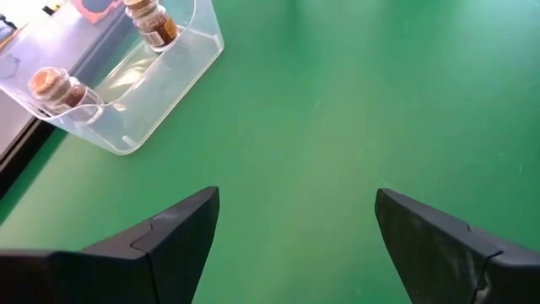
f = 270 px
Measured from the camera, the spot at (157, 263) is 6.4 cm away.
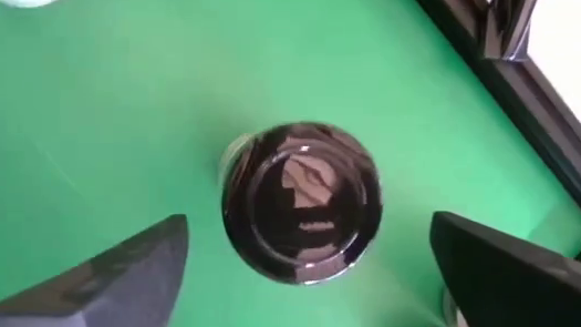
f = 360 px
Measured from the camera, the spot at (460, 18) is 19.5 cm away.
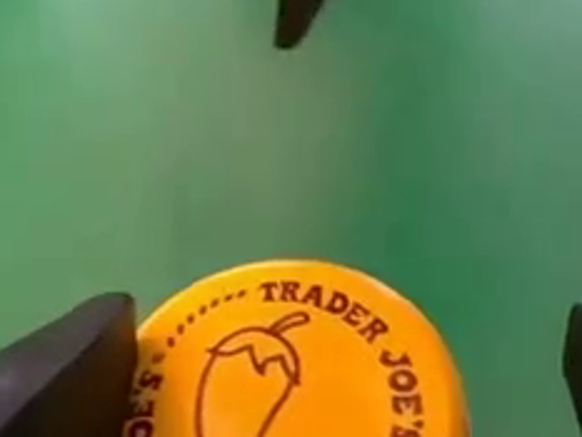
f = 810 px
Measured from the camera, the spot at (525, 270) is 21.5 cm away.
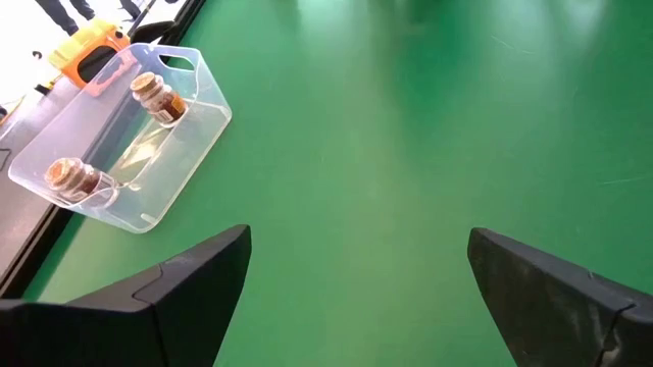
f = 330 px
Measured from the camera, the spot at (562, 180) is 25.4 cm away.
